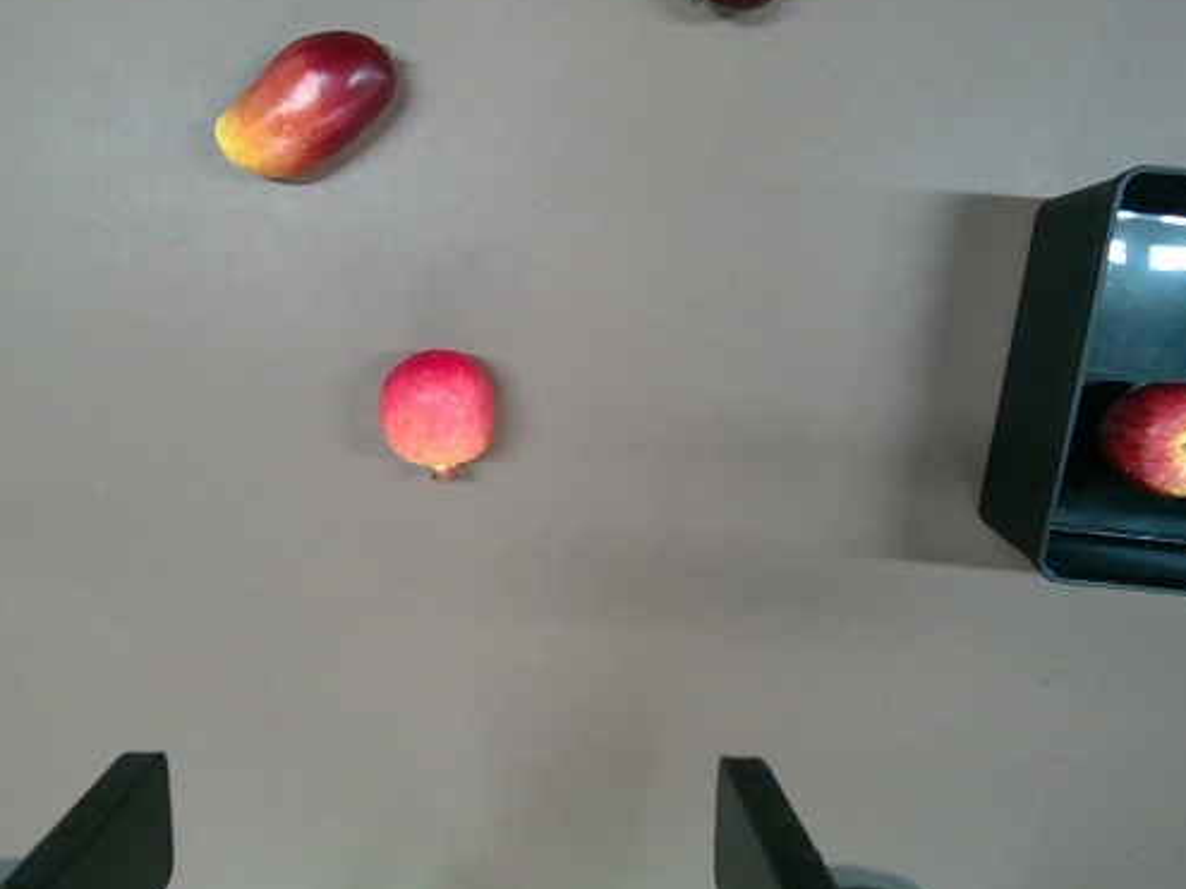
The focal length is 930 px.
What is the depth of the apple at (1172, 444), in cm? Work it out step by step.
Physical size ≈ 7.1 cm
Opposite edges: (1172, 384), (1172, 497)
Size in pixels = 497 − 384 = 113 px
Distance from the camera = focal length × physical size ÷ size in pixels = 930 × 7.1 ÷ 113 = 58.4 cm
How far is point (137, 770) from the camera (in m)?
0.142
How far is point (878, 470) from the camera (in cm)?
64.7
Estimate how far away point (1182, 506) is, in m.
0.640
